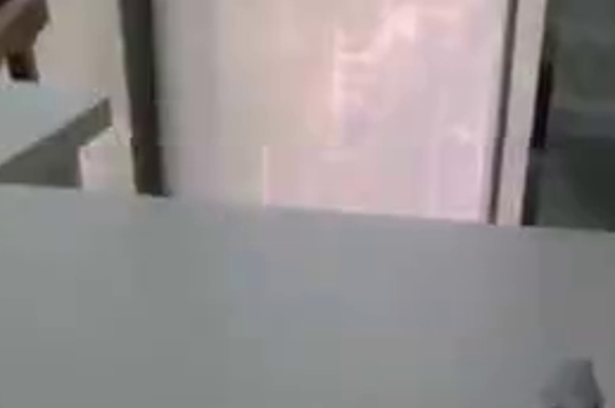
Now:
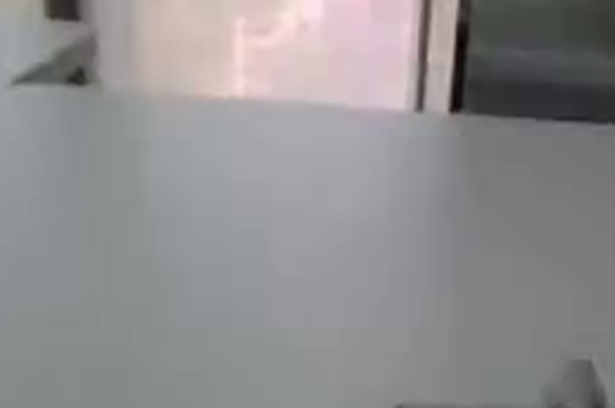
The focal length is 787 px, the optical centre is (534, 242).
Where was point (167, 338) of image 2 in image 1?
out of view
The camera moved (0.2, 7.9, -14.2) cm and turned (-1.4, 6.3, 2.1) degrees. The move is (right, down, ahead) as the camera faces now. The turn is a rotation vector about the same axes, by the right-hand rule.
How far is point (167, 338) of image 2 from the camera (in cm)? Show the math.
Same point in image 1: out of view, so can't triangulate
Estimated depth ≈ 28.5 cm
